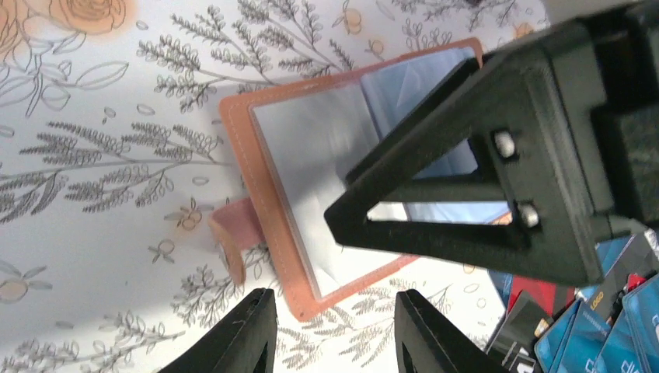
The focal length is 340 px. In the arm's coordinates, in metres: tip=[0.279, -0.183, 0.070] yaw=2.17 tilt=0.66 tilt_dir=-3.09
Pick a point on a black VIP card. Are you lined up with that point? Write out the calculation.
Black VIP card: at (527, 322)
Spot straight below the gripper: (288, 277)
Offset right in the picture ≈ 0.147 m
Offset up in the picture ≈ -0.037 m
Picture right, in the arm's axes = (cos(yaw), sin(yaw)) = (cos(2.17), sin(2.17)) = (-0.564, 0.826)
Picture up, in the arm's axes = (-sin(yaw), cos(yaw)) = (-0.826, -0.564)
Move = offset right · picture right + offset up · picture up = 0.147 · (-0.564, 0.826) + (-0.037) · (-0.826, -0.564) = (-0.052, 0.142) m
New position = tip + move = (0.279, -0.183) + (-0.052, 0.142) = (0.227, -0.041) m
Length of the move = √((-0.052)² + 0.142²) = 0.151 m
Lined up (within 0.02 m)? 0.151 ≥ 0.02, so no
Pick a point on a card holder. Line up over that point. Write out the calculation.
Card holder: at (268, 116)
Spot straight below the gripper: (288, 277)
Offset right in the picture ≈ -0.011 m
Offset up in the picture ≈ 0.071 m
Picture right, in the arm's axes = (cos(yaw), sin(yaw)) = (cos(2.17), sin(2.17)) = (-0.564, 0.826)
Picture up, in the arm's axes = (-sin(yaw), cos(yaw)) = (-0.826, -0.564)
Move = offset right · picture right + offset up · picture up = -0.011 · (-0.564, 0.826) + 0.071 · (-0.826, -0.564) = (-0.052, -0.049) m
New position = tip + move = (0.279, -0.183) + (-0.052, -0.049) = (0.227, -0.232) m
Length of the move = √((-0.052)² + (-0.049)²) = 0.071 m
Lined up before the move (within 0.02 m)? 0.071 ≥ 0.02, so no
